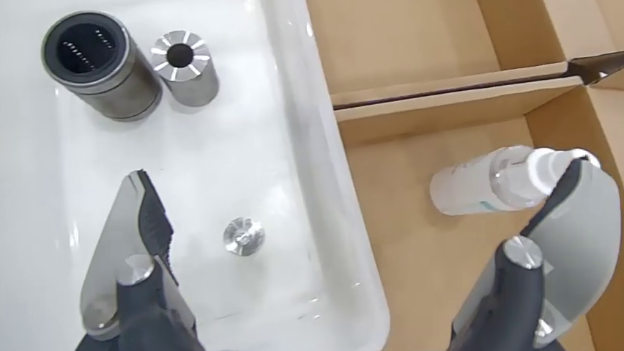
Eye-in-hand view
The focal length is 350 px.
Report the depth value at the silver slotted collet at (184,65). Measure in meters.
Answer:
0.244 meters
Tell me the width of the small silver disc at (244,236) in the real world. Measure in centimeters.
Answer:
2.6 centimeters
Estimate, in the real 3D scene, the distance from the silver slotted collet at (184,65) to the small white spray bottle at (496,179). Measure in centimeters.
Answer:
22.0 centimeters
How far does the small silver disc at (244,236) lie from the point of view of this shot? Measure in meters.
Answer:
0.221 meters
